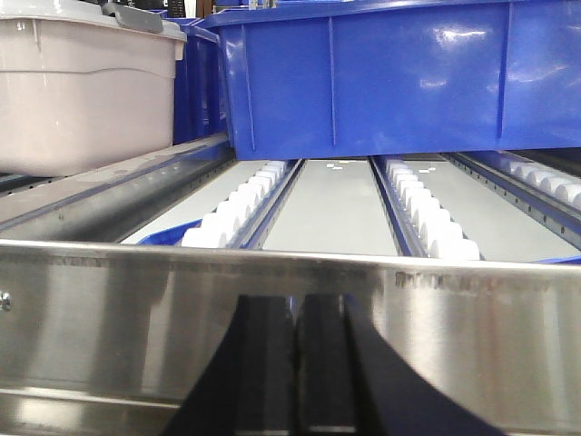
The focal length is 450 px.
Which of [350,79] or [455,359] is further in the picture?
[350,79]

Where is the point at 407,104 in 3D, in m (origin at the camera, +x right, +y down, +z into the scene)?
(0.137, -0.114, 0.530)

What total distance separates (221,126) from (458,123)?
15.67 inches

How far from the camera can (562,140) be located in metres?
0.524

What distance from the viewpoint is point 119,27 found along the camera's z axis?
0.416 meters

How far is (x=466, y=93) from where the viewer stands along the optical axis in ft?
1.708

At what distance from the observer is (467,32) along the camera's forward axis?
0.500 metres

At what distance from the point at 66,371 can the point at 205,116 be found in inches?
21.99

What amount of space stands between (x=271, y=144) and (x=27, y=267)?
0.394 meters

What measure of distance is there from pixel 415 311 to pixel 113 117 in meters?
0.377

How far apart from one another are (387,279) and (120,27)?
364mm

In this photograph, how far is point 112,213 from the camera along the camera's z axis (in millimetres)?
353

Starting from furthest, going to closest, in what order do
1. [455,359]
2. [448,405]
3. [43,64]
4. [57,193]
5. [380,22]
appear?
[380,22]
[43,64]
[57,193]
[455,359]
[448,405]

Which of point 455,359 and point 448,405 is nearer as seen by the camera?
point 448,405

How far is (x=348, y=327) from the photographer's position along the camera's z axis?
0.311ft

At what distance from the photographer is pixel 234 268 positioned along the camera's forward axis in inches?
6.97

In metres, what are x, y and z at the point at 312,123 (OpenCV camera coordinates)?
(0.028, -0.096, 0.545)

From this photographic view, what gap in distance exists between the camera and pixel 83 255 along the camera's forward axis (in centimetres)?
18.6

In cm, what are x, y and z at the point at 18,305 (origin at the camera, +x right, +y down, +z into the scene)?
(-11.4, 4.3, 19.2)

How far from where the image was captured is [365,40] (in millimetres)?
509

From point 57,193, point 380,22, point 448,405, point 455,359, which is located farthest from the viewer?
point 380,22

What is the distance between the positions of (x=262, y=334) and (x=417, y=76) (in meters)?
0.485

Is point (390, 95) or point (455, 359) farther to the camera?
point (390, 95)
